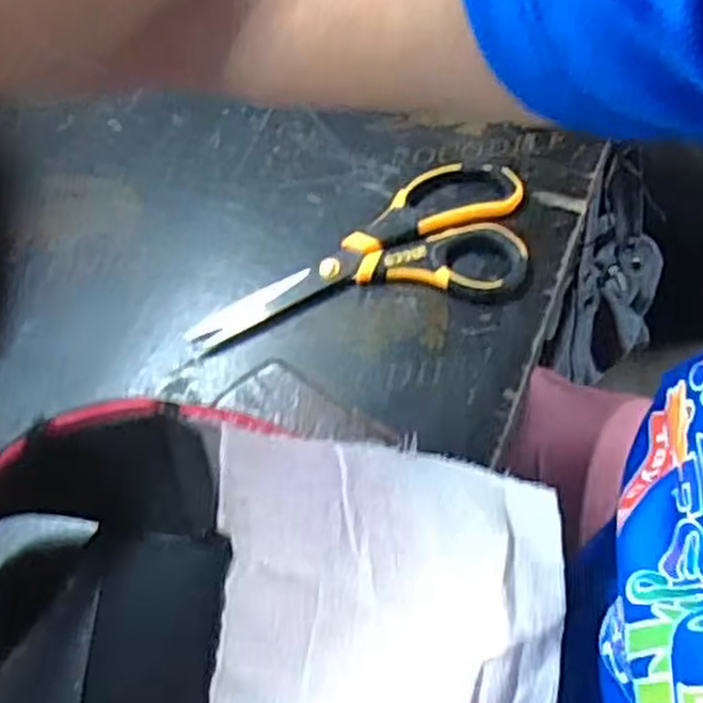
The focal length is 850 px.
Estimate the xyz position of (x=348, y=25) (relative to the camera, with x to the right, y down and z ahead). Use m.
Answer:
(-0.001, -0.090, 0.228)

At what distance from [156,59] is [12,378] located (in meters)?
0.273

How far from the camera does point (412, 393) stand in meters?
0.444

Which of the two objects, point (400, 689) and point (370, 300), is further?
point (370, 300)

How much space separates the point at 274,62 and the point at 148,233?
0.272 metres

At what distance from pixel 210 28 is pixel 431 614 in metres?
0.238

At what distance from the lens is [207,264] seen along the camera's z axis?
49.2cm

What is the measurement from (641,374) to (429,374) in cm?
82.6

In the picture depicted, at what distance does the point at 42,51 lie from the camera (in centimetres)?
22.3

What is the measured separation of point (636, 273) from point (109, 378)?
68.8cm

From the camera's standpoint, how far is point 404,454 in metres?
0.368

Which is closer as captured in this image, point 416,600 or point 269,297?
point 416,600

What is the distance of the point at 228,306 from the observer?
1.554ft

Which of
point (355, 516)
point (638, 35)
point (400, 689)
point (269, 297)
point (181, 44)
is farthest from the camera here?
point (269, 297)

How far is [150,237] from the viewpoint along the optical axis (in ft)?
1.644

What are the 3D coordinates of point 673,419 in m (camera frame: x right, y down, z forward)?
(0.111, 0.023, 0.298)

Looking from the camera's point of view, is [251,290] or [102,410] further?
[251,290]

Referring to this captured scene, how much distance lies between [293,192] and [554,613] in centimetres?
28.0

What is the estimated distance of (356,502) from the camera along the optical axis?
14.45 inches

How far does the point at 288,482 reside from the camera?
36.5 cm

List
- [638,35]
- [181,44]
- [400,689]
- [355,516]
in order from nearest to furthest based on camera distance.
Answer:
1. [638,35]
2. [181,44]
3. [400,689]
4. [355,516]

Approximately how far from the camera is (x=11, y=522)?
39.9 cm

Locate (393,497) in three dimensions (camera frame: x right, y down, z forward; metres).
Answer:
(0.017, 0.062, 0.367)
